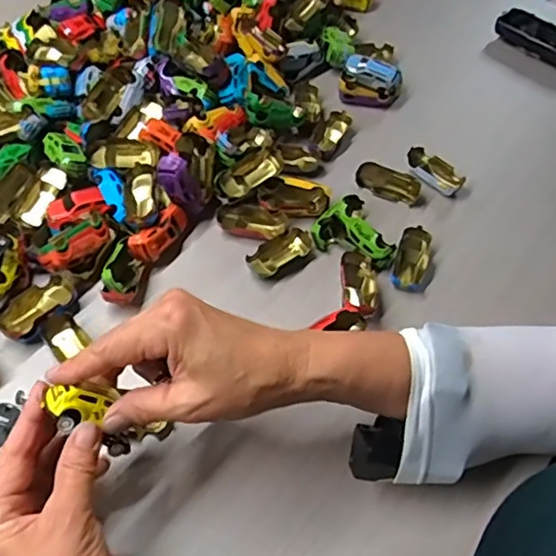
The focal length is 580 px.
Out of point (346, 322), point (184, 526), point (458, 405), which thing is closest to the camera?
point (458, 405)

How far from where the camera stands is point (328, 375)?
1.106 feet

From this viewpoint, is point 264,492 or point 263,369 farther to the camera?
point 264,492

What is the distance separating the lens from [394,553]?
0.388 m

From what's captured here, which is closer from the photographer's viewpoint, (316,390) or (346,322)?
(316,390)

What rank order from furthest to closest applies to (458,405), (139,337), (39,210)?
(39,210), (458,405), (139,337)

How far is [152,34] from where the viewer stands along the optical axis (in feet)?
2.079

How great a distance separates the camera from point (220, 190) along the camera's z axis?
546mm

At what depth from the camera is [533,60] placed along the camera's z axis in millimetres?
696

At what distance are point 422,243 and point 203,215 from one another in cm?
20.9

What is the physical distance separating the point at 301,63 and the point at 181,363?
463mm

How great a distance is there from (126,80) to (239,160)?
0.168 m

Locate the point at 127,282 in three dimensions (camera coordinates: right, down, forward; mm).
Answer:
(-125, 4, 481)

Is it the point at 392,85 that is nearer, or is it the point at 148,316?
the point at 148,316

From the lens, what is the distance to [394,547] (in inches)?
15.36

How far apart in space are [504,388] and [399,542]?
127mm

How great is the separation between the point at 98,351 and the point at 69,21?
19.25 inches

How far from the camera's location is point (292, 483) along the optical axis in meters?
0.414

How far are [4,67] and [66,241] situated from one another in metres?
0.249

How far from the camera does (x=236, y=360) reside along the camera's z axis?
1.052ft

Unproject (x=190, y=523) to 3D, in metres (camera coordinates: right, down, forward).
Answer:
(-0.061, 0.170, 0.400)

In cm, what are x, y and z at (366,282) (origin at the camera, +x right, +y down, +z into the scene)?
(7.8, 0.4, 50.8)

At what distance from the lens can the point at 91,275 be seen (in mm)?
509
